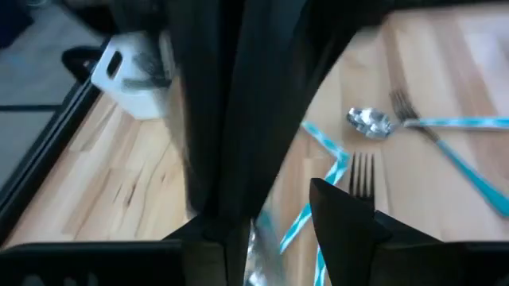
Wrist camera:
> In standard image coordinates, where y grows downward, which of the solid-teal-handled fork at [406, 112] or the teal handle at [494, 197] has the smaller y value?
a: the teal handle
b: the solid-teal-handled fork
b: the solid-teal-handled fork
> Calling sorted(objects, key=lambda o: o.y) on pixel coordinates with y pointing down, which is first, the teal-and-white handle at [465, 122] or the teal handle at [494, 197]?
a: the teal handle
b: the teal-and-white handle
b: the teal-and-white handle
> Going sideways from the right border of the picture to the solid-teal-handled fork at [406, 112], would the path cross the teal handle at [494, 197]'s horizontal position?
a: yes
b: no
a: yes
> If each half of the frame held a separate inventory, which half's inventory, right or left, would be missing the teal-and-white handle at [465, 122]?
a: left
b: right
a: left
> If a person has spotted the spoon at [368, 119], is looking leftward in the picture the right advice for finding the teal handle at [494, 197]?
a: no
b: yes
a: no
